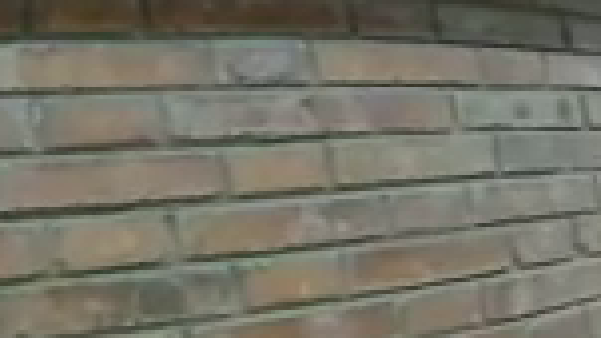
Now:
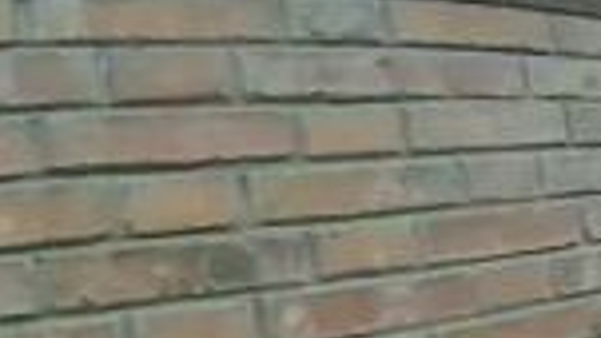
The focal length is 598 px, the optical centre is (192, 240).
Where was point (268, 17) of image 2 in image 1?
[195, 64]
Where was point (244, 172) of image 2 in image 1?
[172, 212]
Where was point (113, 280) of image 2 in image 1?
[48, 315]
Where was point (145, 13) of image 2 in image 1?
[77, 65]
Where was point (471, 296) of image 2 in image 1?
[399, 323]
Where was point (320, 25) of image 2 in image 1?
[245, 70]
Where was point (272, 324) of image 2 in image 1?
out of view
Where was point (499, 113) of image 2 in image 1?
[426, 146]
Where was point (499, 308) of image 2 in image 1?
[427, 334]
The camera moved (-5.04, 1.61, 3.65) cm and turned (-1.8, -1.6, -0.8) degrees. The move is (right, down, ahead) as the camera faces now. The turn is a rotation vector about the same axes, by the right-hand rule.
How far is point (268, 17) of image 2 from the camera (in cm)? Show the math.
Match in image 1: (195, 64)
Lens distortion: too large to triangulate
Depth ≈ 55.3 cm
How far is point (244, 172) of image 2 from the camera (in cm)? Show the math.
Match in image 1: (172, 212)
Lens distortion: small
Corrected for the turn = (172, 212) rotated by (1.8, 1.6, 0.8) degrees = (189, 193)
Shift in x = 189 - 244 = -55 px
Pixels from centre = 189 - 192 = -3 px
Depth = (focal length * move right - pixels from centre * move ahead) / shift = (598 * (-5.04) - (-3) * 3.65) / (-55) = (-3013.92 - (-10.95)) / (-55) = -3002.97 / (-55) = 54.6 cm
